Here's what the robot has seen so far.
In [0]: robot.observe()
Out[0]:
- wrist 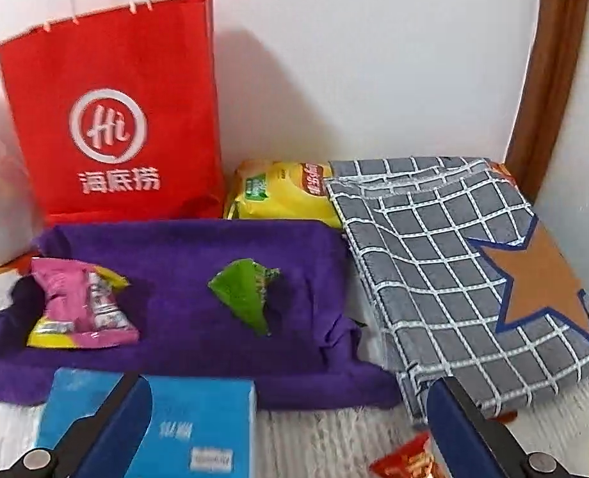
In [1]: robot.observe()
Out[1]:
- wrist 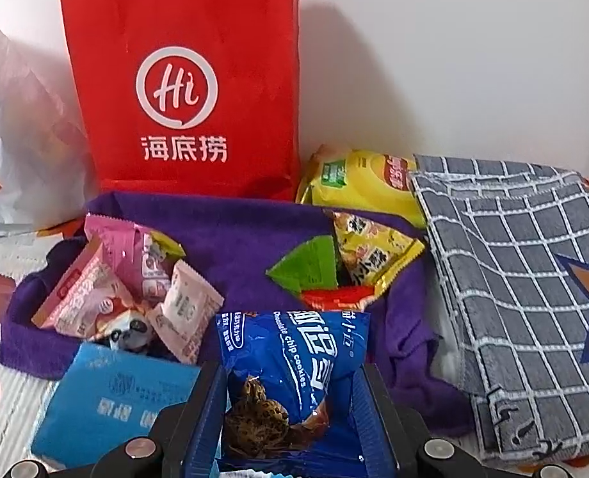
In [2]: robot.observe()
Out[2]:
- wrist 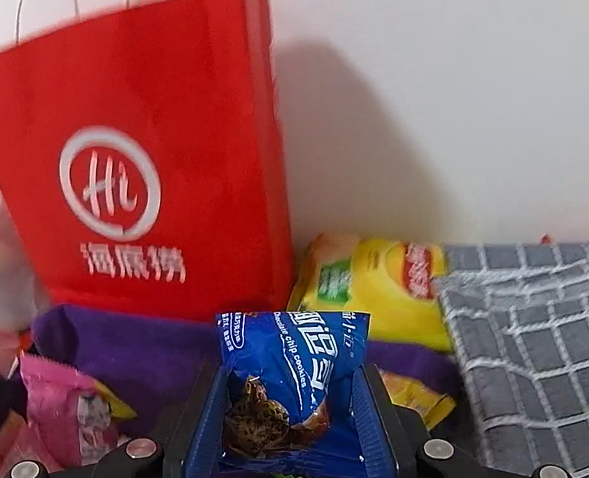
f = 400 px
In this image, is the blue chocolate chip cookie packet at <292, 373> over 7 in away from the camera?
No.
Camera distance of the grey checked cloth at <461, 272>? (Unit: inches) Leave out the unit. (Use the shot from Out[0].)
15.8
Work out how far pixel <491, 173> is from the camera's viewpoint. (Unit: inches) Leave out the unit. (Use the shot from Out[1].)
16.4
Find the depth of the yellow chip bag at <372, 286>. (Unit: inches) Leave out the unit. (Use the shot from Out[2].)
12.4
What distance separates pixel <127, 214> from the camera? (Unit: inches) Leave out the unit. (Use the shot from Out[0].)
16.8
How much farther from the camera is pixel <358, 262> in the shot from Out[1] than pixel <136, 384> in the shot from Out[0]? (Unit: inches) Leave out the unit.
9.3
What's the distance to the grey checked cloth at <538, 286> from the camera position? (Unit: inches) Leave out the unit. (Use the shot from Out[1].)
12.7
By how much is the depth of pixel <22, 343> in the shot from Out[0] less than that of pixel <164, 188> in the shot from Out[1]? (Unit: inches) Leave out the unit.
4.1
